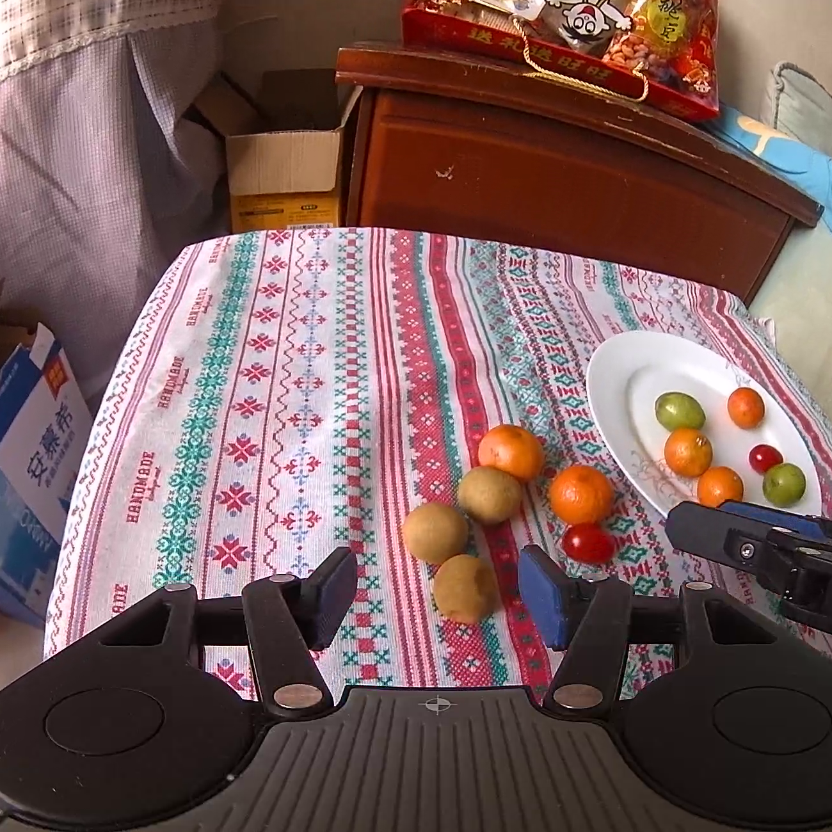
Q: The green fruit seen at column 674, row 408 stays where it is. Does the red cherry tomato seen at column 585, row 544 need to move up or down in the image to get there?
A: up
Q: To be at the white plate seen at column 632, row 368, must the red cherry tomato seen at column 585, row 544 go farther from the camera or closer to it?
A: farther
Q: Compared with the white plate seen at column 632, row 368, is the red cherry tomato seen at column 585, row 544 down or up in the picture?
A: down
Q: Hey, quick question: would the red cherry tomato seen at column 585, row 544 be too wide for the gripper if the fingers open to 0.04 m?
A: no
